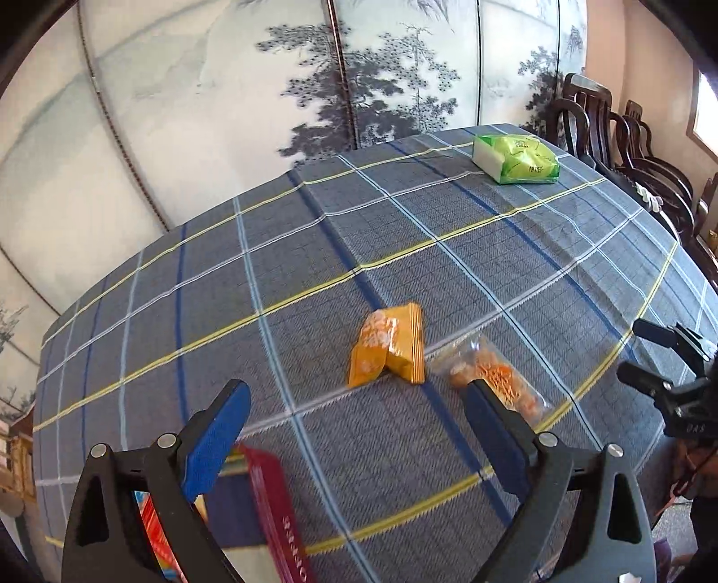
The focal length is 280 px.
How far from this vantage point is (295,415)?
0.673 feet

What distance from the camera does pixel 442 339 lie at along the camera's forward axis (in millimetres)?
229

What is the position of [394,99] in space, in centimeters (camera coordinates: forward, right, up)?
(54.9, 9.2, 51.7)

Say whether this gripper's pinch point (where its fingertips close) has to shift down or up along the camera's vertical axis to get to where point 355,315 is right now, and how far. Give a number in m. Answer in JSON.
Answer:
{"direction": "up", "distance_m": 0.026}

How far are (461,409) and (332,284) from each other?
170mm

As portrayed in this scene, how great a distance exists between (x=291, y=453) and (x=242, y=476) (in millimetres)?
43

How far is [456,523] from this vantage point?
0.459ft

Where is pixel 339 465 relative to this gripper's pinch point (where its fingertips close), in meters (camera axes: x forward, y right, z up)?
(0.048, -0.013, -0.083)

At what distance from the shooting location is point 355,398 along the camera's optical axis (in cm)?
20.8

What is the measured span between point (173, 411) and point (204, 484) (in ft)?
0.687

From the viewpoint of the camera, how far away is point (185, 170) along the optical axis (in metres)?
0.464

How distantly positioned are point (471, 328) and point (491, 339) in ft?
0.069

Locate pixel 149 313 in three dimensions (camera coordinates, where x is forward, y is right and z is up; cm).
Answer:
(29.6, -28.0, -1.0)

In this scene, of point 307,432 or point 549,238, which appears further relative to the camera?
point 549,238

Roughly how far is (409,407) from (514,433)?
0.445 feet

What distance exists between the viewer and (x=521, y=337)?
21.7 cm

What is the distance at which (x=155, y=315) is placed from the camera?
0.292 metres

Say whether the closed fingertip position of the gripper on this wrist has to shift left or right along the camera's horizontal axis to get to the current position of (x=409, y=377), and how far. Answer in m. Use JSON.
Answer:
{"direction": "right", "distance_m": 0.041}

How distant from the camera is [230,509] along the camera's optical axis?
0.465 ft

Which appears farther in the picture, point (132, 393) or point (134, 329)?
point (134, 329)

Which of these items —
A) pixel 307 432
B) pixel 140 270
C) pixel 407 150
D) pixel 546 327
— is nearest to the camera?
pixel 307 432

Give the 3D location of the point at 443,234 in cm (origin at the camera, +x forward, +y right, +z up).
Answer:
(30.5, 10.0, 8.3)

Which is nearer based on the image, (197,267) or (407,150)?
(197,267)

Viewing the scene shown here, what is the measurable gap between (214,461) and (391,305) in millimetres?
207

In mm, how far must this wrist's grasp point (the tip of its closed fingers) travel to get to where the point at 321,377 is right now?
100

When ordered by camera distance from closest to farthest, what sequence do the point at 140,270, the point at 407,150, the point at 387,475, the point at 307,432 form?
the point at 387,475, the point at 307,432, the point at 140,270, the point at 407,150

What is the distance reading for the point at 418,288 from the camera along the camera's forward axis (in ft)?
0.867
